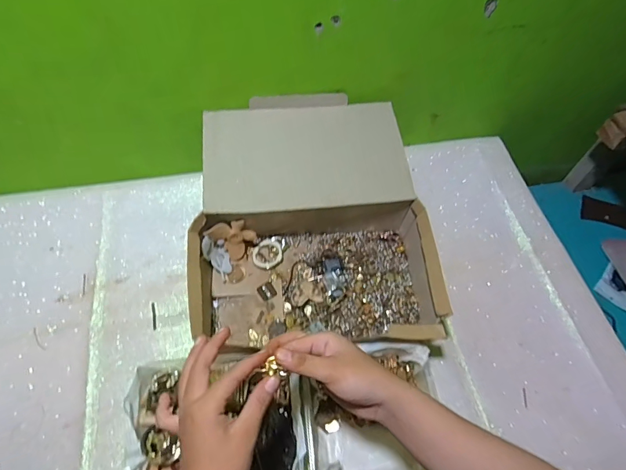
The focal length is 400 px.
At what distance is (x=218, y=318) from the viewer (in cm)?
59.1

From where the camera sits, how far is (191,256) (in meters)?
0.530

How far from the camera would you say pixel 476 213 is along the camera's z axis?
70.3 centimetres

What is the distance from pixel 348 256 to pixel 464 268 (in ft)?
0.637

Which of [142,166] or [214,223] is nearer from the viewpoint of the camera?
[214,223]

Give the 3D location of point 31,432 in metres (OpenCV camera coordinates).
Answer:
(-0.362, 0.254, 0.508)

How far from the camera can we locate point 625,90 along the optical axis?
2.328ft

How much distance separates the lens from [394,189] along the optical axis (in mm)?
602

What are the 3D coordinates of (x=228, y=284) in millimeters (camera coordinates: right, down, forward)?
(-131, 76, 615)

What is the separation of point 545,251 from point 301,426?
1.597 feet

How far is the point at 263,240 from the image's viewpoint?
2.162 feet

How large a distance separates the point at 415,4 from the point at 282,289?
0.466 metres

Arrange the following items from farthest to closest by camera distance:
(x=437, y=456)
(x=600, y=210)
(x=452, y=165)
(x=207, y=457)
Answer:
(x=600, y=210)
(x=452, y=165)
(x=437, y=456)
(x=207, y=457)

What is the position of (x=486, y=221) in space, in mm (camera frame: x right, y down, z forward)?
(305, -23, 697)

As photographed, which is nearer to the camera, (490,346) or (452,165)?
(490,346)

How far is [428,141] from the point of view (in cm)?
78.0

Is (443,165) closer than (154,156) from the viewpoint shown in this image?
No

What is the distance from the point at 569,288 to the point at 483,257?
134 millimetres

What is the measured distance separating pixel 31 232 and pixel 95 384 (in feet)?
0.961

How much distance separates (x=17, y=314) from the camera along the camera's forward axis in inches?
23.17

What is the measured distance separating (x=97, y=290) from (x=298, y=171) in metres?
0.365

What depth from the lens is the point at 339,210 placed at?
627mm

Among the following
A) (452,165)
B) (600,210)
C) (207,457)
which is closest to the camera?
(207,457)
